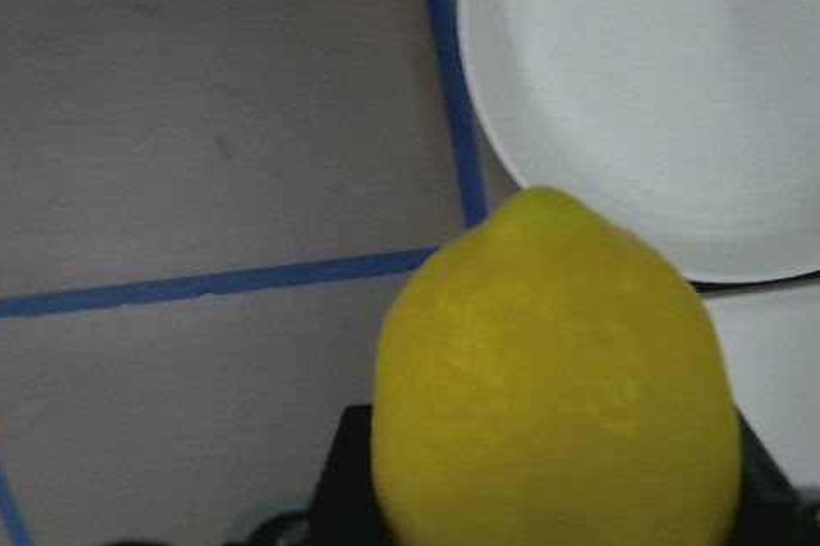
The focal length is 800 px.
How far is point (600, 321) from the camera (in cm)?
11.4
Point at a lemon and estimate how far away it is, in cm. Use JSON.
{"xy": [557, 426], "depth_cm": 10.8}
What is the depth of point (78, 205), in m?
0.321
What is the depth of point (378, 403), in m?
0.129
